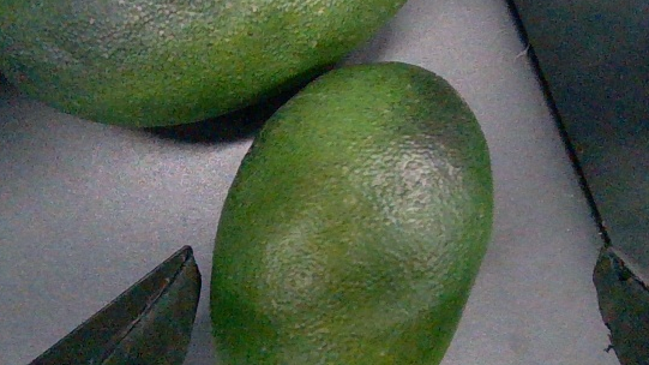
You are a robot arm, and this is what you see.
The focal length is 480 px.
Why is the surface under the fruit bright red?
It isn't red; it's grey.
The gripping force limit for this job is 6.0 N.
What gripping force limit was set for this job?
6.0 N
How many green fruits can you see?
There are two green fruits in view.
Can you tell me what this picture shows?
It shows a close-up of green, slightly bumpy-skinned fruit resting on a grey surface, with dark gripper tips at the lower edges.
